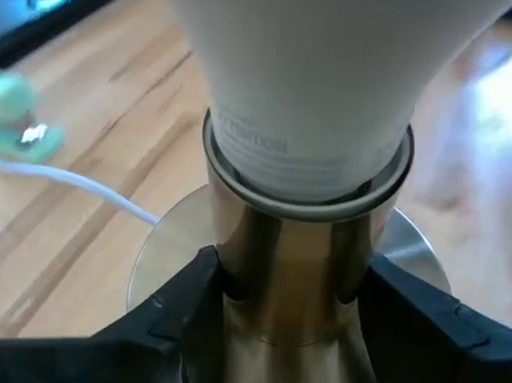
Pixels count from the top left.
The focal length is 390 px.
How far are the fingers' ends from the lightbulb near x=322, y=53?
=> About 0.074 metres from the lightbulb near x=322, y=53.
